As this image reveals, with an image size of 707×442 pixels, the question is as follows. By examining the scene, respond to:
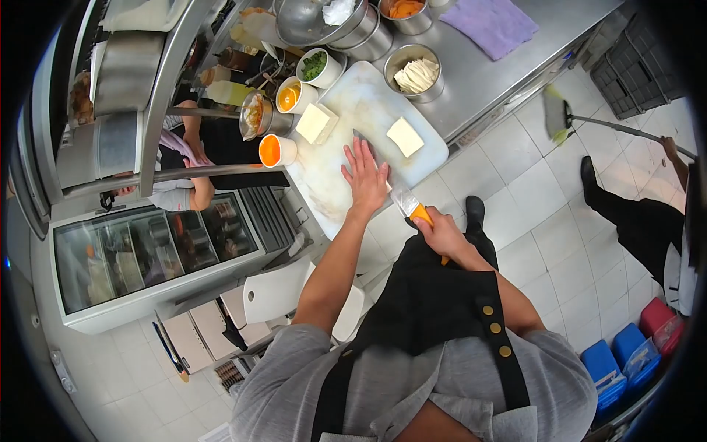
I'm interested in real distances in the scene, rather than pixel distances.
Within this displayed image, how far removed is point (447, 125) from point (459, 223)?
0.891 metres

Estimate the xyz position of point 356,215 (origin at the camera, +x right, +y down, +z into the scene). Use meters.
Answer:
(0.003, 0.001, 0.488)

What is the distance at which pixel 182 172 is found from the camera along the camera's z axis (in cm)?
60.1

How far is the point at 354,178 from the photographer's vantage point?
530 mm

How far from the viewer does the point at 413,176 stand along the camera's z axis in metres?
0.479

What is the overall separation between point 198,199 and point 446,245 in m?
0.909

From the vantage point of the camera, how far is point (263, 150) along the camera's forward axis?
61.5 cm

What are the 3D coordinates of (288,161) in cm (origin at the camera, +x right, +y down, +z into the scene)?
(-19.9, -16.0, 65.1)

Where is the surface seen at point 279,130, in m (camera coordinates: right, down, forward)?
(-0.236, -0.264, 0.652)

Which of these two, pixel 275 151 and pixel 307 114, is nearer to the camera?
pixel 307 114

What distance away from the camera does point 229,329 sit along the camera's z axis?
1.025 meters

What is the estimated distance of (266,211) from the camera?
156.4cm

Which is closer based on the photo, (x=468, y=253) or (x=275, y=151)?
(x=468, y=253)

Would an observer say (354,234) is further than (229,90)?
No

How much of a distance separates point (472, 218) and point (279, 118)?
102.4 centimetres

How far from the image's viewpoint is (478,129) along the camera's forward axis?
0.930 meters

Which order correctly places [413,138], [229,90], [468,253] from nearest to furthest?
[468,253]
[413,138]
[229,90]

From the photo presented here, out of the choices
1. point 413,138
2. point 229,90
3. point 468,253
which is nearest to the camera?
point 468,253

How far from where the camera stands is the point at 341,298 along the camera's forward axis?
39.7 centimetres

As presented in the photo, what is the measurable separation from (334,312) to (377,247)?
121.6 cm

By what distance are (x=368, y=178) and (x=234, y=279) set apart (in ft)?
5.592

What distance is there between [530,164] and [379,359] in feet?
4.245

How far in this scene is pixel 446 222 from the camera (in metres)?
0.421
